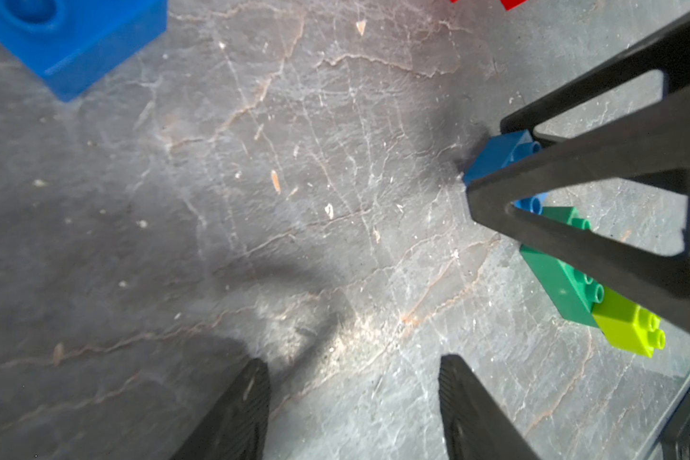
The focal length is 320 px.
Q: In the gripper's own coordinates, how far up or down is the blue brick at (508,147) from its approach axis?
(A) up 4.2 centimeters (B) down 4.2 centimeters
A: (A)
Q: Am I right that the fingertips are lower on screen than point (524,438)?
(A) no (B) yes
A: (A)
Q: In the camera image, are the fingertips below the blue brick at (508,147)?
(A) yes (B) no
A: (A)
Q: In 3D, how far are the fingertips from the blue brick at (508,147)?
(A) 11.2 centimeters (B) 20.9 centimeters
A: (A)
